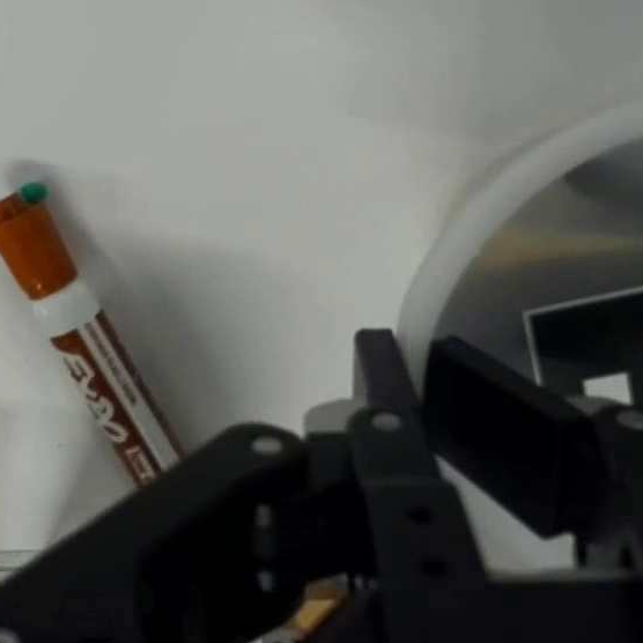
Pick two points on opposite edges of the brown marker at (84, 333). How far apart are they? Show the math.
Physical size ≈ 1.7 cm
Endpoints: (54, 350), (109, 321)
Apparent size = √((109 − 54)² + (350 − 321)²) = 62 px
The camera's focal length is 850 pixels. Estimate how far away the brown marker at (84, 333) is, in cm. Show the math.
Distance = focal length × physical size ÷ apparent size = 850 × 1.7 ÷ 62 = 23.3 cm
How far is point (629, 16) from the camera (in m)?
0.214
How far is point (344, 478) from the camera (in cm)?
12.1
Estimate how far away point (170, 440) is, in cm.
25.8
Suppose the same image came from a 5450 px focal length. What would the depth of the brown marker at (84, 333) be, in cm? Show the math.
Distance = focal length × physical size ÷ apparent size = 5450 × 1.7 ÷ 62 = 149.4 cm
